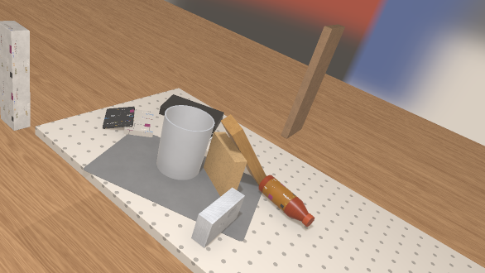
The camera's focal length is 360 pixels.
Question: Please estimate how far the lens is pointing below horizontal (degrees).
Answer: 29 degrees

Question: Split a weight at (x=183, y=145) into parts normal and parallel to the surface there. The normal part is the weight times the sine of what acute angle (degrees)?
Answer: 2 degrees

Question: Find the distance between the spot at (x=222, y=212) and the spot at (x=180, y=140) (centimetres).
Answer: 20.1 centimetres

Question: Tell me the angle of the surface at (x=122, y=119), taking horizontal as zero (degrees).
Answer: 16 degrees

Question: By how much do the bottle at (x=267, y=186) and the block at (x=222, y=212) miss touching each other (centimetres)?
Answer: 11.2 centimetres

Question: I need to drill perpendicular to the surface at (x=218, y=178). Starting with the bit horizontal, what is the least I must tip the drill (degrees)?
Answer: 0 degrees

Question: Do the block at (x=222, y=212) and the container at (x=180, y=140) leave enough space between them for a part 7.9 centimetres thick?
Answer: yes

